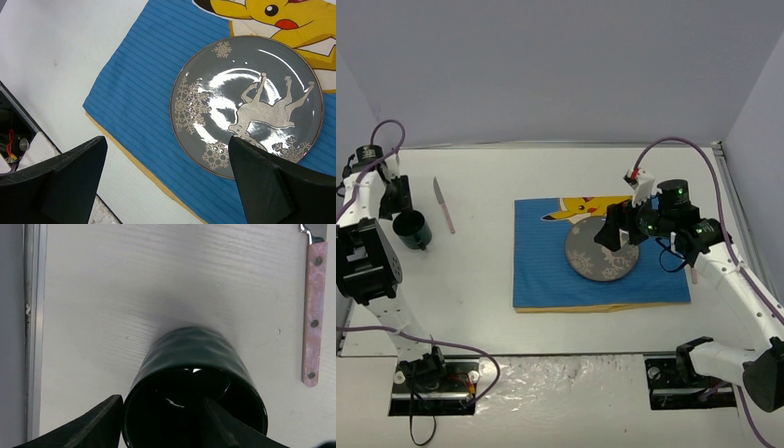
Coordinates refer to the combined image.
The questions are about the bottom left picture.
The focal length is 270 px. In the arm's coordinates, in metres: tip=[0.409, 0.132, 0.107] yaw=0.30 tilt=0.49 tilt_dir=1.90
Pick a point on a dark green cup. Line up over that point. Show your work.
Dark green cup: at (190, 364)
Where the gripper would land: (166, 351)
Offset right in the image ≈ 0.016 m
Offset up in the image ≈ 0.023 m, ignoring height (the point only appears below the landing spot because of the viewpoint)
Image right, in the arm's axes = (cos(yaw), sin(yaw)) = (cos(0.30), sin(0.30)) = (0.955, 0.296)
Image up, in the arm's axes = (-sin(yaw), cos(yaw)) = (-0.296, 0.955)
Move = offset right * image right + offset up * image up = 0.016 * (0.955, 0.296) + 0.023 * (-0.296, 0.955) = (0.008, 0.027) m
Target = tip + move = (0.409, 0.132) + (0.008, 0.027) = (0.417, 0.159) m
Length of the move = sqrt(0.008^2 + 0.027^2) = 0.028 m
Lined up to begin with (within 0.02 m)? 0.028 >= 0.02, so no
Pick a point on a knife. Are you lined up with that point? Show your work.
Knife: at (314, 312)
Where the gripper would land: (166, 351)
Offset right in the image ≈ 0.114 m
Offset up in the image ≈ 0.038 m
Image right, in the arm's axes = (cos(yaw), sin(yaw)) = (cos(0.30), sin(0.30)) = (0.955, 0.296)
Image up, in the arm's axes = (-sin(yaw), cos(yaw)) = (-0.296, 0.955)
Move = offset right * image right + offset up * image up = 0.114 * (0.955, 0.296) + 0.038 * (-0.296, 0.955) = (0.098, 0.070) m
Target = tip + move = (0.409, 0.132) + (0.098, 0.070) = (0.507, 0.202) m
Length of the move = sqrt(0.098^2 + 0.070^2) = 0.120 m
Lined up (within 0.02 m)? 0.120 >= 0.02, so no
